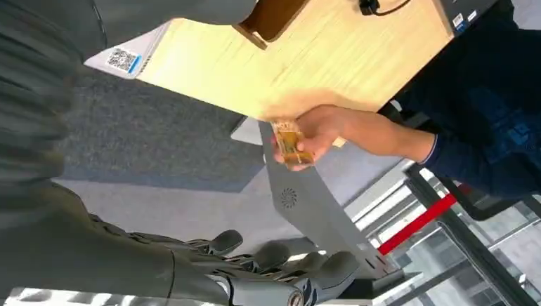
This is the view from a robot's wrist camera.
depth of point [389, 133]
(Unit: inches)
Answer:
23.5 in
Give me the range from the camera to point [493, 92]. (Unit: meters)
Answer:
0.662 m
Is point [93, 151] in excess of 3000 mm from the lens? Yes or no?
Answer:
no
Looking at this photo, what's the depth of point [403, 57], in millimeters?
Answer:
542 mm
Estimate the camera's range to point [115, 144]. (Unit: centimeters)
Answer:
145.3 cm
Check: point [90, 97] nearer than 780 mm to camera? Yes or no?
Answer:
no
